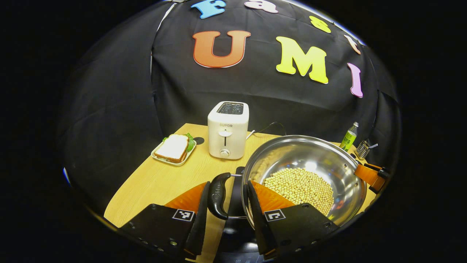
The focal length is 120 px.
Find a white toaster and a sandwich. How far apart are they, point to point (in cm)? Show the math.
White toaster: pixel (231, 132), depth ~ 37.3 cm
Sandwich: pixel (170, 152), depth ~ 40.5 cm
Offset in the image plane ~ 25.0 cm
Depth offset = 40.5 - 37.3 = 3.2 cm
Straight-line distance = sqrt(offset in the image plane**2 + depth offset**2) = sqrt(25.0**2 + 3.2**2) = 25.2 cm
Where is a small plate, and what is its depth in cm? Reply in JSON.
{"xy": [180, 163], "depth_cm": 38.9}
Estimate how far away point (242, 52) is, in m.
0.470
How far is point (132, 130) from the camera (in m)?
0.494
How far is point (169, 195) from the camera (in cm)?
27.0
